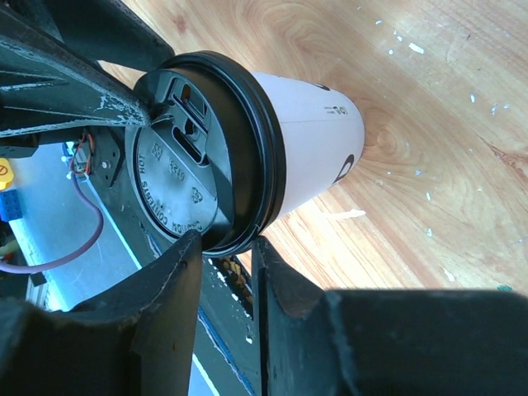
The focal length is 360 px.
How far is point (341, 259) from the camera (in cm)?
24.4
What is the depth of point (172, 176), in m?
0.156
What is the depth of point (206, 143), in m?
0.134
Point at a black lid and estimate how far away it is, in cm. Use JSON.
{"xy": [206, 168], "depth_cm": 13.7}
